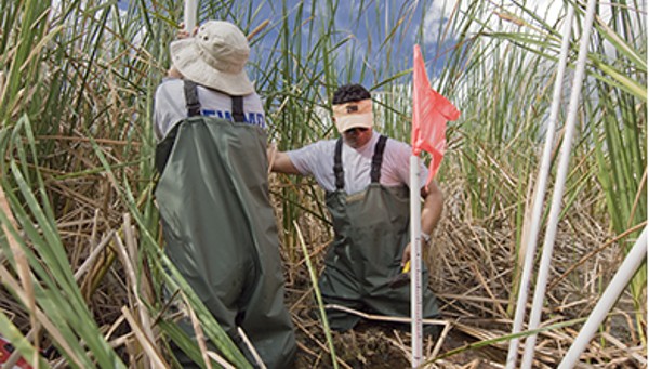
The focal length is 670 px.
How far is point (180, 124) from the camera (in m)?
2.337
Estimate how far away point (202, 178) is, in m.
2.329
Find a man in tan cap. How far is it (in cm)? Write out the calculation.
Location: (365, 212)
Edges: (345, 87), (382, 314)
Size in pixels = √((382 - 345)² + (314 - 87)²) = 230 px
True size ≈ 105.7 cm
Depth = focal length · true size / size in pixels = 670 · 105.7 / 230 = 307.9 cm
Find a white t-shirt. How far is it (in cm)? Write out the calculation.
Location: (357, 163)
Edges: (291, 161), (426, 168)
Size in pixels = √((426 - 291)² + (168 - 161)²) = 135 px
True size ≈ 62.3 cm
Depth = focal length · true size / size in pixels = 670 · 62.3 / 135 = 309.2 cm
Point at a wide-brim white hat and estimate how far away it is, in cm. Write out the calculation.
Location: (214, 57)
Edges: (176, 40), (253, 87)
Size in pixels = √((253 - 176)² + (87 - 40)²) = 90 px
True size ≈ 32.1 cm
Depth = focal length · true size / size in pixels = 670 · 32.1 / 90 = 239.0 cm
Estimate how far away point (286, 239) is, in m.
3.309
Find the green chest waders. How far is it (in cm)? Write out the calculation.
Location: (369, 249)
Edges: (371, 312), (380, 139)
Size in pixels = √((380 - 371)² + (312 - 139)²) = 173 px
True size ≈ 79.8 cm
Depth = focal length · true size / size in pixels = 670 · 79.8 / 173 = 309.1 cm
